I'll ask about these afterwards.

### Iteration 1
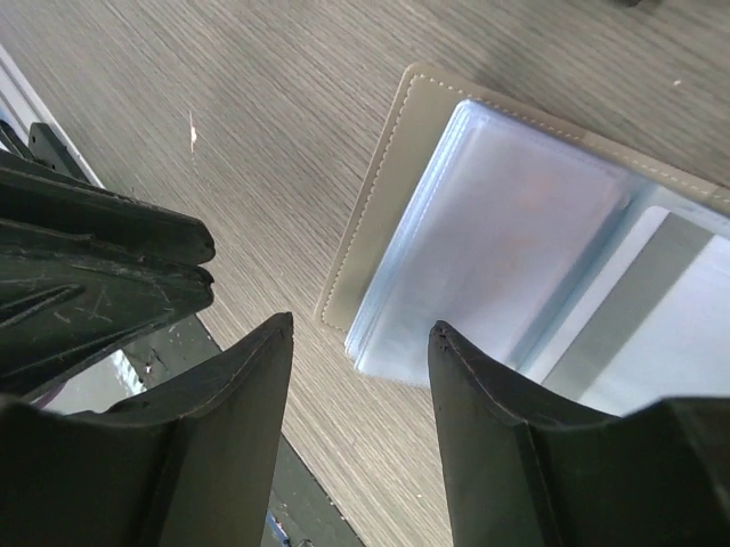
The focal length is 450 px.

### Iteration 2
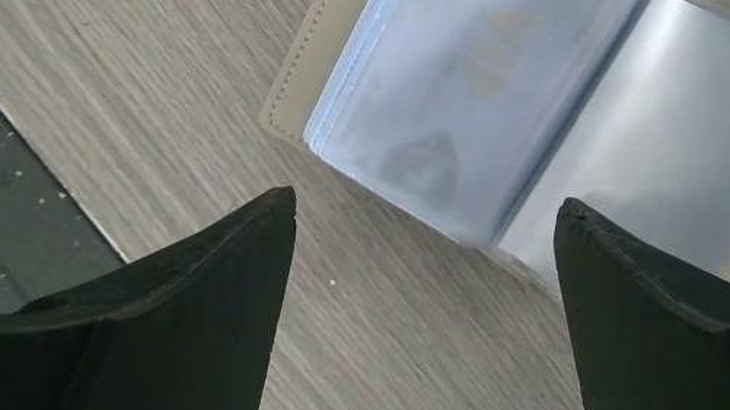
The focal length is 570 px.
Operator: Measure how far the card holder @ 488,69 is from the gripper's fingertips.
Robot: approx. 1.7 inches
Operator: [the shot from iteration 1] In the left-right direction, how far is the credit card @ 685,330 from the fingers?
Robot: right 3.8 inches
